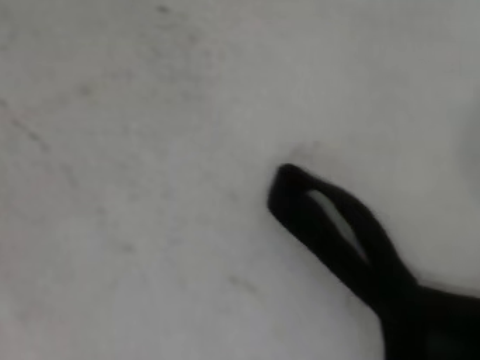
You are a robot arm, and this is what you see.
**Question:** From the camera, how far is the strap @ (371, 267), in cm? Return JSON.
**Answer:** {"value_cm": 22.8}

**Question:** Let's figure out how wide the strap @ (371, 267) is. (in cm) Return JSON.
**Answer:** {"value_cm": 1.9}

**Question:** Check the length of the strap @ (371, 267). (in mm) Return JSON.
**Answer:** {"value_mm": 46}

